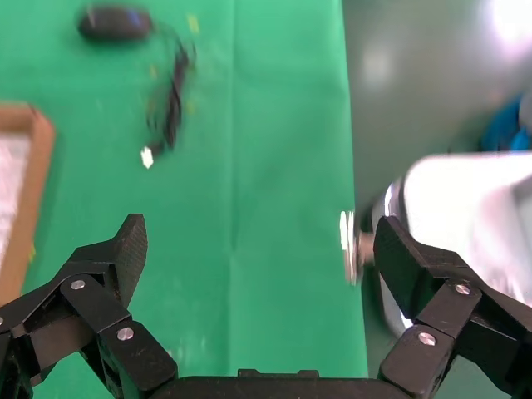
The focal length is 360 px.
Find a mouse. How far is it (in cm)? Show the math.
Pixel: (111, 22)
Edge pixels: (79, 23), (151, 23)
Size in the image = 151 - 79 = 72 px
Real size: about 10.0 cm
Distance from the camera = focal length * real size / size in the image = 360 * 10.0 / 72 = 50.0 cm
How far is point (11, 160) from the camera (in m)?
0.460
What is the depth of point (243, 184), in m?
0.450
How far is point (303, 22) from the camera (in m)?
0.533
